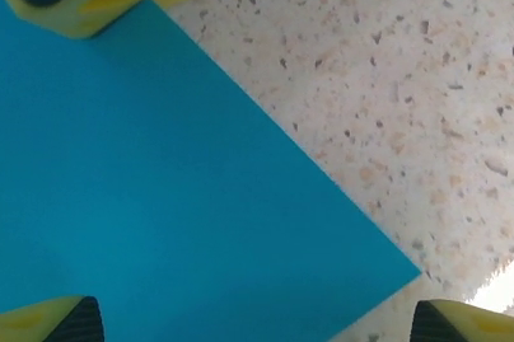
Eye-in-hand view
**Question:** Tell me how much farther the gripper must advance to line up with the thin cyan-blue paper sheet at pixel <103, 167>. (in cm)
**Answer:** 4.6 cm.

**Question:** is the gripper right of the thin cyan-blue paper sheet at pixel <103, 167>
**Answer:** Yes.

